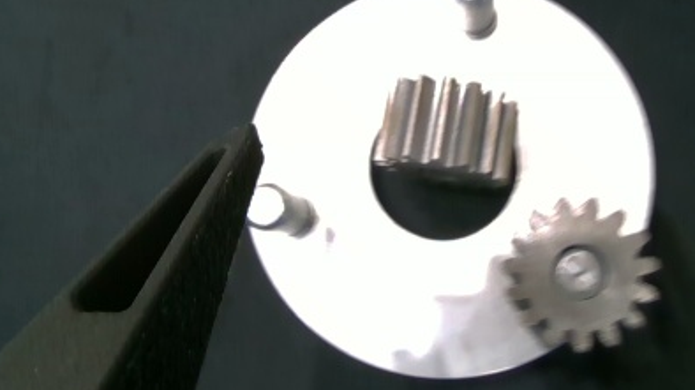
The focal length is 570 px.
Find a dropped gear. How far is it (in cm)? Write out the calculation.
Pixel: (448, 135)
Edge pixels: (384, 116), (514, 144)
Size in pixels = sqrt((514 - 384)^2 + (144 - 116)^2) = 133 px
Physical size ≈ 3.9 cm
Depth = focal length * physical size / size in pixels = 570 * 3.9 / 133 = 16.7 cm
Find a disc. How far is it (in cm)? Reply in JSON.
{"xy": [579, 76], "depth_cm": 19.3}
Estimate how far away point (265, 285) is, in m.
0.197
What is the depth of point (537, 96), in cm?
19.3
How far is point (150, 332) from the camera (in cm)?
7.5
